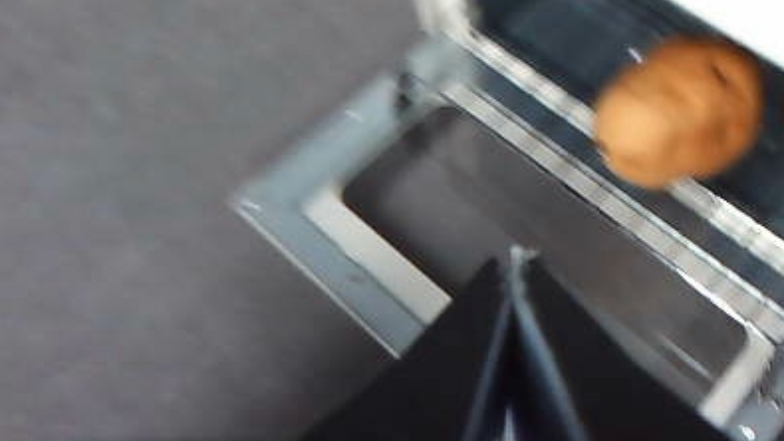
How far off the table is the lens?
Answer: approx. 0.492 m
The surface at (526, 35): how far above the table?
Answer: approx. 0.056 m
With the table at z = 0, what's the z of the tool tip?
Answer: approx. 0.366 m
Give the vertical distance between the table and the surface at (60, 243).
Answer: approx. 0.000 m
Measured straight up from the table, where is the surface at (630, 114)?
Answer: approx. 0.148 m
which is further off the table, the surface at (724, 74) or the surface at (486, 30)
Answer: the surface at (724, 74)
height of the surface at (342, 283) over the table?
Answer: approx. 0.041 m
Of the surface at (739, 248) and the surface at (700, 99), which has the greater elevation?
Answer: the surface at (700, 99)
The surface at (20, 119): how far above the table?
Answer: approx. 0.000 m
